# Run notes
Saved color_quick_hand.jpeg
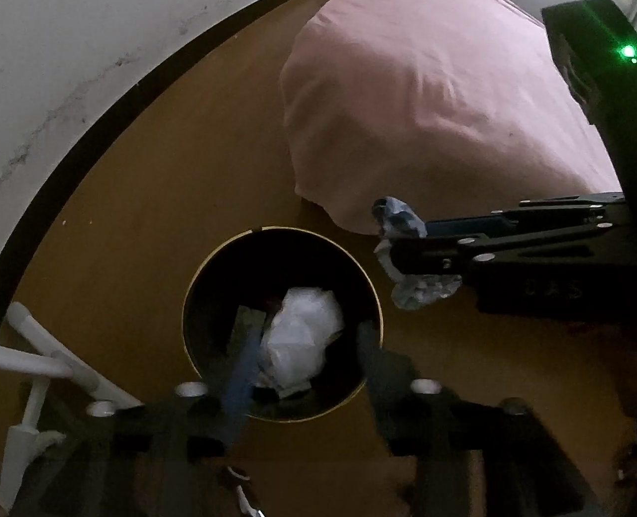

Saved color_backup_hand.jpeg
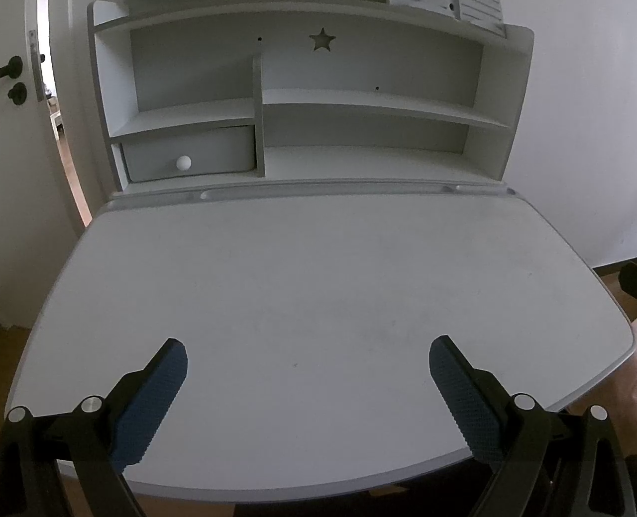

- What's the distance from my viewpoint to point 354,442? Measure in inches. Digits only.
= 7.6
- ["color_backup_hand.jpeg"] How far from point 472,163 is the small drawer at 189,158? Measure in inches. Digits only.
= 23.1
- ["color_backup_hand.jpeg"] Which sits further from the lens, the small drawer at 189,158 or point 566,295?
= small drawer at 189,158
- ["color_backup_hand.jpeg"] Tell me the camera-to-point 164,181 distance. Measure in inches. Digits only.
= 18.0
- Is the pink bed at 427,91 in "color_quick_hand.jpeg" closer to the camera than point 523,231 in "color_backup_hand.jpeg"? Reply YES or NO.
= YES.
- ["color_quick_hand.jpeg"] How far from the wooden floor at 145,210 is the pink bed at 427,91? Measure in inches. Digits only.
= 23.1
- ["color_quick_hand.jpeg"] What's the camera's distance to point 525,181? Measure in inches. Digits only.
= 11.9
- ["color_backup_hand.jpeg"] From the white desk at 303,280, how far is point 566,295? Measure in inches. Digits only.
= 13.9
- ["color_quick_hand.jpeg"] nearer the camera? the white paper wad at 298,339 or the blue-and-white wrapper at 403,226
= blue-and-white wrapper
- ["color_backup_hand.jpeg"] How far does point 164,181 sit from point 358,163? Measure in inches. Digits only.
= 13.7
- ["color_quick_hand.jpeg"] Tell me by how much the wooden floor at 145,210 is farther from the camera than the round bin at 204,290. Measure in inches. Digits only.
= 8.9
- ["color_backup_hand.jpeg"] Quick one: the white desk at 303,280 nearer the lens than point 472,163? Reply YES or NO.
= YES.
